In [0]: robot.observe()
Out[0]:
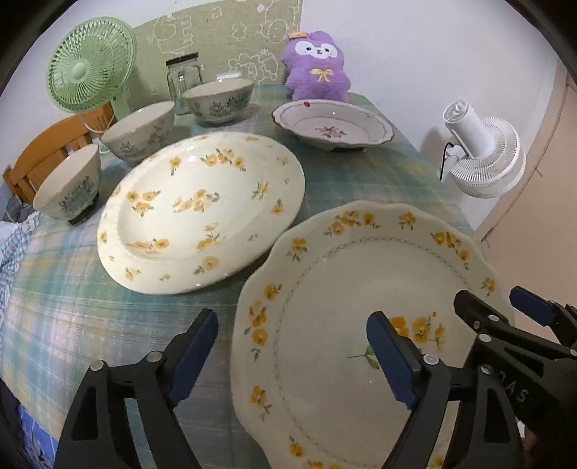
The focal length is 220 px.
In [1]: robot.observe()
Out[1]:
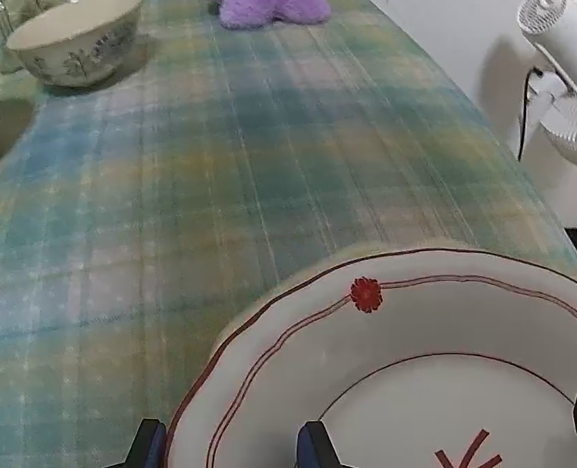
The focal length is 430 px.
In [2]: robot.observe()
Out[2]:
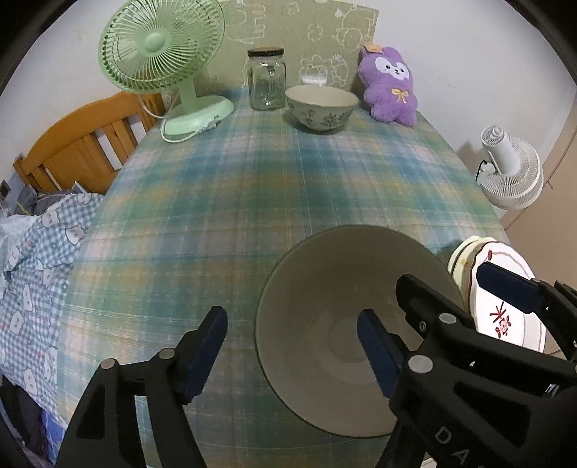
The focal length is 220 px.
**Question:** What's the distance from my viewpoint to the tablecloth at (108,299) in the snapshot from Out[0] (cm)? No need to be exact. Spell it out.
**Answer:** Fifteen centimetres

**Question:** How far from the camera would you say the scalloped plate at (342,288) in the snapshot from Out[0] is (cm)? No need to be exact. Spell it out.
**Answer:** Fifteen centimetres

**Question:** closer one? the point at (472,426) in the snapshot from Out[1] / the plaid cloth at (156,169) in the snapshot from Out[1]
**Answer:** The point at (472,426) in the snapshot from Out[1]

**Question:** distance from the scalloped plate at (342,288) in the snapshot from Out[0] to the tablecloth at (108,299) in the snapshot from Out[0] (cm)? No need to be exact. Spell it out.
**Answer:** Twenty centimetres

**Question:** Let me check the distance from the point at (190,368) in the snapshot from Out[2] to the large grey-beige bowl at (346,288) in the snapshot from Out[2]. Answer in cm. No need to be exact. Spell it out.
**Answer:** Eleven centimetres

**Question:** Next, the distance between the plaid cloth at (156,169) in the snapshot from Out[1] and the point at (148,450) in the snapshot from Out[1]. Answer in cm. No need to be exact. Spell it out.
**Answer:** Twenty-one centimetres

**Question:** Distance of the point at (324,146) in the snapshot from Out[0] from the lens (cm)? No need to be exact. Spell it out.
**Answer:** Twenty-six centimetres

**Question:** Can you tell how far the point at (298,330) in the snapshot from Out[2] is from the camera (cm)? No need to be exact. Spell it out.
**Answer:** Twelve centimetres

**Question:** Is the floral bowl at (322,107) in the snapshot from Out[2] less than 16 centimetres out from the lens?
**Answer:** No

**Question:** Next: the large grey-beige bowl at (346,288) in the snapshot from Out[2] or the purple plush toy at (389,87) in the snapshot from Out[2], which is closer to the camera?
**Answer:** The large grey-beige bowl

